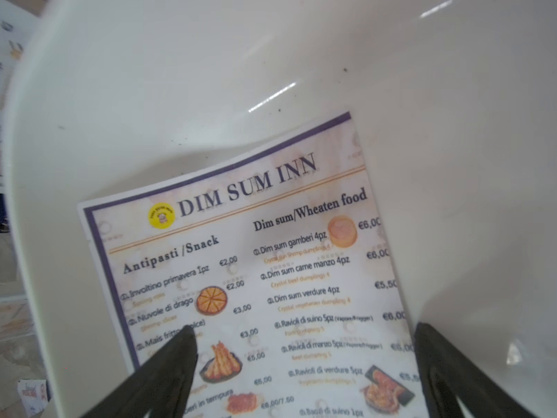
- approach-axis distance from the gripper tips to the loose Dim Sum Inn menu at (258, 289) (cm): 2.8
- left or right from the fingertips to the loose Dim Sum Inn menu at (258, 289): left
